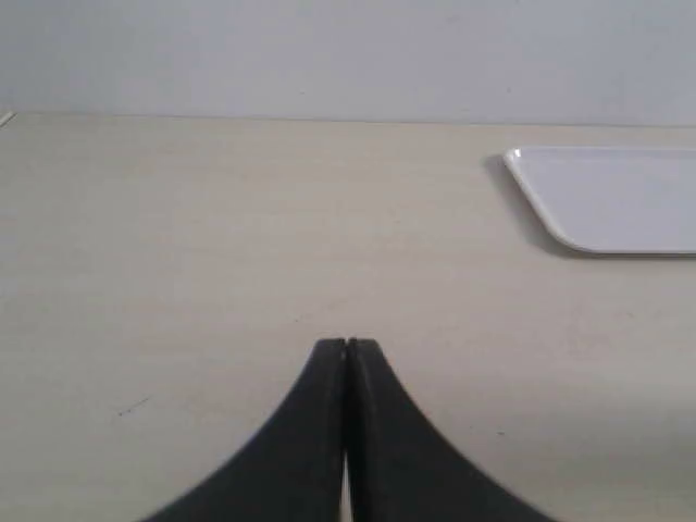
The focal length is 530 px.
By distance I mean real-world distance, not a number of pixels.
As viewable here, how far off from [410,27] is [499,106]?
0.515 ft

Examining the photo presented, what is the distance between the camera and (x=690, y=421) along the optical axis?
0.33 m

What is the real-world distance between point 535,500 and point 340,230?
269 millimetres

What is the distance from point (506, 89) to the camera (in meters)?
0.68

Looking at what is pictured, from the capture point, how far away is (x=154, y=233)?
1.552 feet

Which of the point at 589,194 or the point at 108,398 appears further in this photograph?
the point at 589,194

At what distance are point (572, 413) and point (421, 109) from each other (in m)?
0.46

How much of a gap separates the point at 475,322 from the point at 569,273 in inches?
4.22

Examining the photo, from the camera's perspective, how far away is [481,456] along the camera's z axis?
1.004ft

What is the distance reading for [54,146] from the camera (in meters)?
0.60

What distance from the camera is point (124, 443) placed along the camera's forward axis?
12.10 inches

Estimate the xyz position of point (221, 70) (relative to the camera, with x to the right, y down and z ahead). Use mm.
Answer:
(-150, -201, 649)

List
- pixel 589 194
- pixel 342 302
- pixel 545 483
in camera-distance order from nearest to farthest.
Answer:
pixel 545 483 < pixel 342 302 < pixel 589 194

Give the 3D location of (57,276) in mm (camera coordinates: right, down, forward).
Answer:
(-226, 31, 422)

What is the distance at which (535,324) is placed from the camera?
0.39 meters

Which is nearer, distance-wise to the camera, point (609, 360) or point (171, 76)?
point (609, 360)

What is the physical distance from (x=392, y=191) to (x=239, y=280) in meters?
0.20

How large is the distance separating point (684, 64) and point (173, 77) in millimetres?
626

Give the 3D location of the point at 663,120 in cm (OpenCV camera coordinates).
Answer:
(41.6, -15.3, 70.8)

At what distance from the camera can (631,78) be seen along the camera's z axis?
676mm

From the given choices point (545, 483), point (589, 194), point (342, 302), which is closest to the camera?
point (545, 483)

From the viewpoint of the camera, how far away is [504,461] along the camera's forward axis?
304 mm

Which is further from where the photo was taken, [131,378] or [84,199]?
[84,199]
